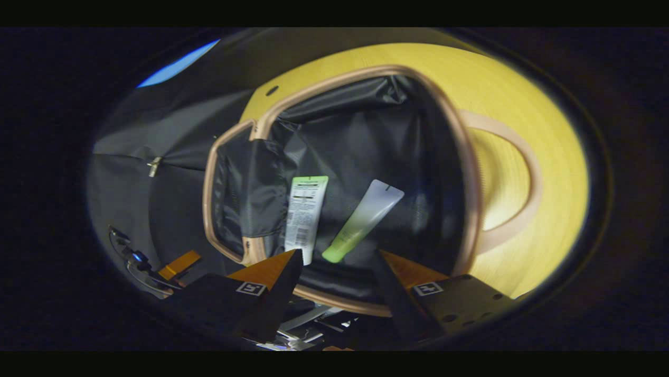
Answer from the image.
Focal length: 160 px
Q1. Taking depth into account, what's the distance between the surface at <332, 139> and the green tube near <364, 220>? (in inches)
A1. 5.1

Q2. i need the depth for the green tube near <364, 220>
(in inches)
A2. 6.9

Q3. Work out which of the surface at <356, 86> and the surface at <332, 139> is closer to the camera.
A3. surface at <356, 86>

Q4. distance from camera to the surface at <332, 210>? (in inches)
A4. 7.9

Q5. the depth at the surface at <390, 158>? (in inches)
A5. 7.0

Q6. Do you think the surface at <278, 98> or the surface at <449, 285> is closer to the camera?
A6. surface at <449, 285>

